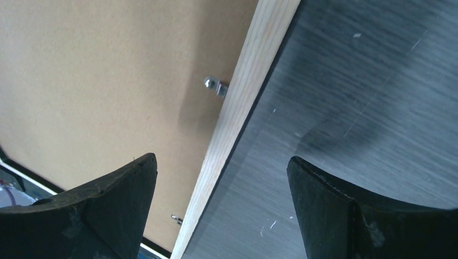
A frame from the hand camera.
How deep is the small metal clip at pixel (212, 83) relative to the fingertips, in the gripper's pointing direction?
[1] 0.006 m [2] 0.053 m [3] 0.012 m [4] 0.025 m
[4] 0.025 m
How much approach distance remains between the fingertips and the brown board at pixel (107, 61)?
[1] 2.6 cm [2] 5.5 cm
[2] 5.5 cm
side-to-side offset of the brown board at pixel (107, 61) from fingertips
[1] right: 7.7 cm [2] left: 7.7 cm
[2] left: 7.7 cm
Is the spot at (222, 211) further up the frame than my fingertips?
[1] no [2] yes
[1] no
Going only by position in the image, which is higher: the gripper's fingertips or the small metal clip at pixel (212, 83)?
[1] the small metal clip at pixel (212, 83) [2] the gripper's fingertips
[1] the small metal clip at pixel (212, 83)
